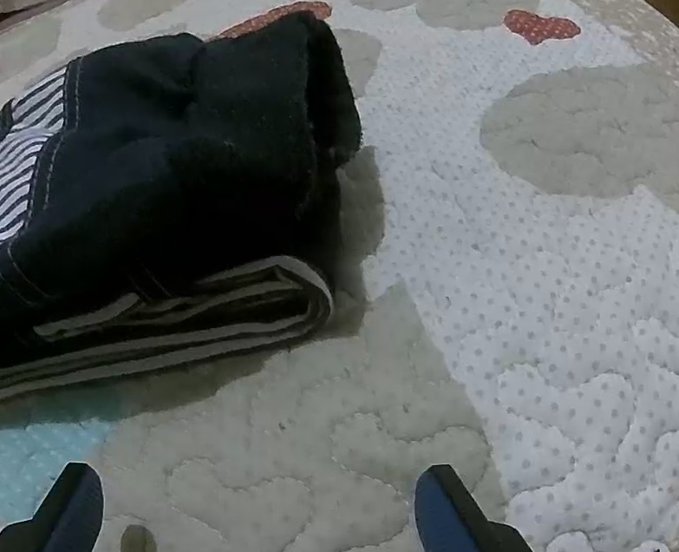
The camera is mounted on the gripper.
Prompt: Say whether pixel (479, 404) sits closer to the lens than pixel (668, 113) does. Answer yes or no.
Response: Yes

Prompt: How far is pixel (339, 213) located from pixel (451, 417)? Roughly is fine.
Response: Roughly 8 cm

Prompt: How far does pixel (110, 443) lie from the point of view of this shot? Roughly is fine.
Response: Roughly 14 cm

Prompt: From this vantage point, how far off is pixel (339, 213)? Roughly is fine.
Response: Roughly 18 cm

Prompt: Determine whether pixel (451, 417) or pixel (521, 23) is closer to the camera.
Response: Pixel (451, 417)

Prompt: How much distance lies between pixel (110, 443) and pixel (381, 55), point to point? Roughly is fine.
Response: Roughly 23 cm

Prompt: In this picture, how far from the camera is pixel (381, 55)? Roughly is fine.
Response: Roughly 27 cm

